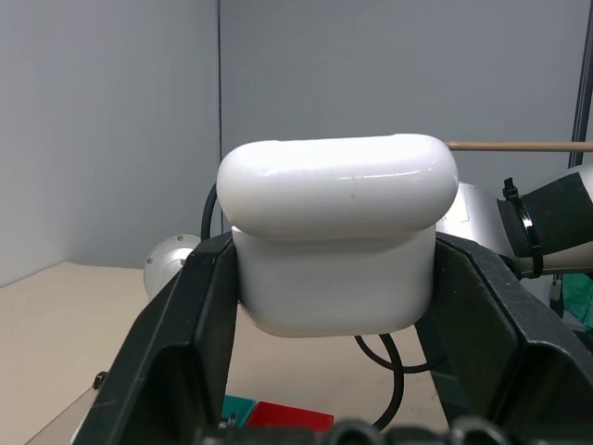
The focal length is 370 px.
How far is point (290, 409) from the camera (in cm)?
32.5
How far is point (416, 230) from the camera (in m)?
0.08
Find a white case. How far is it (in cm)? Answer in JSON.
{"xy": [335, 236], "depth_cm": 7.8}
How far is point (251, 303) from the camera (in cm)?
8.9
